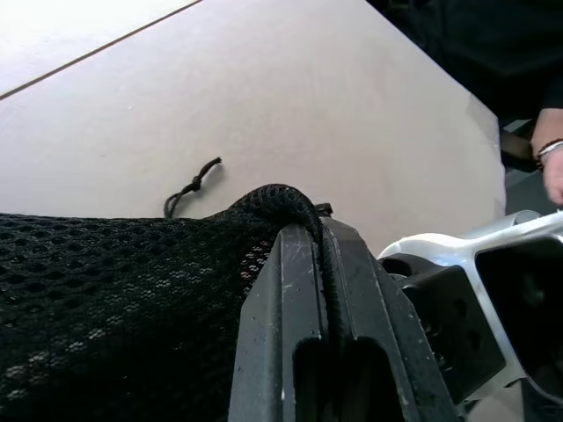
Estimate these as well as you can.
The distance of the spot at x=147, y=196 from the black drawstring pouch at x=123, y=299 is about 10.7 centimeters.
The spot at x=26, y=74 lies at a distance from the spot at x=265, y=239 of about 18.7 centimeters.
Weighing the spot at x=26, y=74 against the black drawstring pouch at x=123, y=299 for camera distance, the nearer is the black drawstring pouch at x=123, y=299.
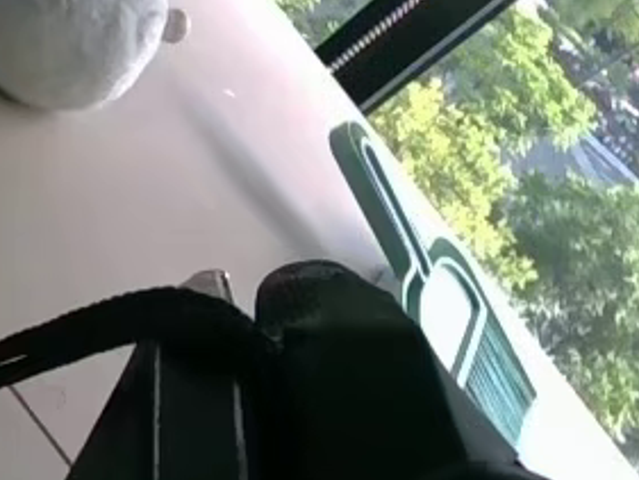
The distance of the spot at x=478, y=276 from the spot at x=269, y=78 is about 18.3 centimeters.
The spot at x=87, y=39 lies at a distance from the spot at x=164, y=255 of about 9.3 centimeters.
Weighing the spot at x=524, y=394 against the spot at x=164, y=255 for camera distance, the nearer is the spot at x=164, y=255.
